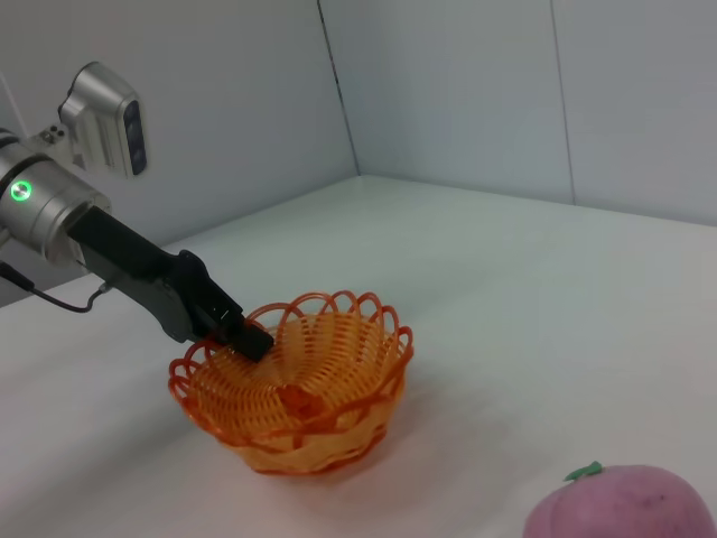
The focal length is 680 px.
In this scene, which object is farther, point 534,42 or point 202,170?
point 202,170

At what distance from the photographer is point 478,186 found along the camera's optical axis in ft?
2.517

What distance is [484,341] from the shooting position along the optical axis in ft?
1.470

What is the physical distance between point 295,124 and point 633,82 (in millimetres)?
489

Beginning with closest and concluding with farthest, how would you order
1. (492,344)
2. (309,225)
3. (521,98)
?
(492,344)
(521,98)
(309,225)

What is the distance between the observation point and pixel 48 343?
2.090 ft

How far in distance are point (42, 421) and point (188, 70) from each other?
19.40 inches

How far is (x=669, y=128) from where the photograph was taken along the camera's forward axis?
53.4 cm

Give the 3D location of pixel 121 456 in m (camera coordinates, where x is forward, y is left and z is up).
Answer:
(0.424, 0.151, -0.115)

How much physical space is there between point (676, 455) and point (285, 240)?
1.733ft

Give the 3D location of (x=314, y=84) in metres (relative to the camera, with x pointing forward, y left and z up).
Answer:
(0.920, 0.070, 0.251)

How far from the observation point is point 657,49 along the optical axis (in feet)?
1.690

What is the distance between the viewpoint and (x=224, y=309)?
1.358 ft

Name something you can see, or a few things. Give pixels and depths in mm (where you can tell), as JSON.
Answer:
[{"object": "peach", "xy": [622, 506], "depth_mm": 218}, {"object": "basket", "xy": [297, 392]}]

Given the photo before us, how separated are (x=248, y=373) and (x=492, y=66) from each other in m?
0.412

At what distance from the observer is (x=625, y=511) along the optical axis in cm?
21.7

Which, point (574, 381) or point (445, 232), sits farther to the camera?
point (445, 232)

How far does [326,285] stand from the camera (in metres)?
0.609
